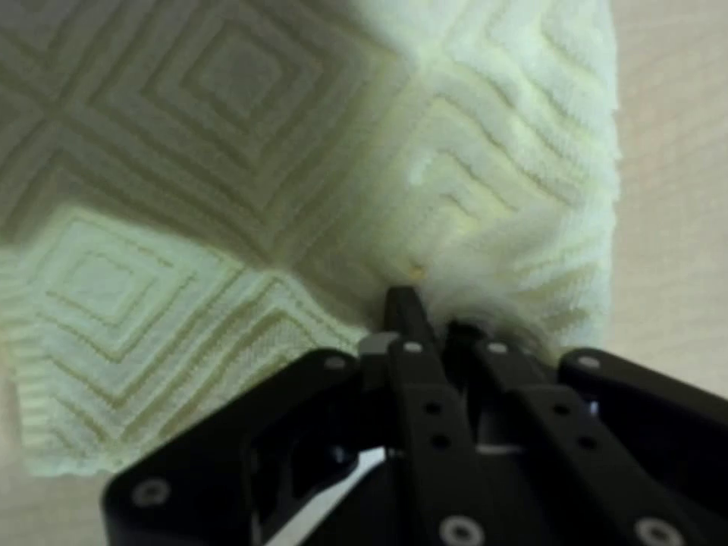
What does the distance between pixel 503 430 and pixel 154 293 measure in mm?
113

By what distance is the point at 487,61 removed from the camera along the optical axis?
0.15 m

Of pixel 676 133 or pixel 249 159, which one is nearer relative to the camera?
pixel 249 159

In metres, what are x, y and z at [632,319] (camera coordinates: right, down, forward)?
(0.114, 0.020, 0.245)

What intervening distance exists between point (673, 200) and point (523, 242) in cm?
11.2

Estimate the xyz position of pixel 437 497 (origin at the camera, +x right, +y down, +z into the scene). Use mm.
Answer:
(10, 30, 76)

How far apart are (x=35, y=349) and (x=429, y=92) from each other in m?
0.15

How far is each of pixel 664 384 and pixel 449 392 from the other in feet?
0.15

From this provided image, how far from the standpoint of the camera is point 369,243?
0.16 m

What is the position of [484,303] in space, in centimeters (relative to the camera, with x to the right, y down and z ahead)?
(3.3, 0.9, 15.9)

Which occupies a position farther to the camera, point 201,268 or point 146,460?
point 201,268

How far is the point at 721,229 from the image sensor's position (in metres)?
0.24

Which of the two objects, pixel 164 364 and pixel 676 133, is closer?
pixel 164 364

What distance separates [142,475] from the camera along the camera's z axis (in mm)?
86

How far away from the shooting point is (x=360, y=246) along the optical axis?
165 millimetres

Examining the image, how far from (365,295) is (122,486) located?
0.10m

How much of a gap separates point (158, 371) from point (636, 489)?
0.14 meters

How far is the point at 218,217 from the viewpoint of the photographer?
6.63 inches

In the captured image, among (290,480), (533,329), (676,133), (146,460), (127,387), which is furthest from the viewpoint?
(676,133)

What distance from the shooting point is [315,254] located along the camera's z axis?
0.550ft

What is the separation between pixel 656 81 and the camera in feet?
0.72

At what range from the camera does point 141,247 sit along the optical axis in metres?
0.17

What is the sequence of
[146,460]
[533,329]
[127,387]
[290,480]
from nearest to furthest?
1. [146,460]
2. [290,480]
3. [533,329]
4. [127,387]
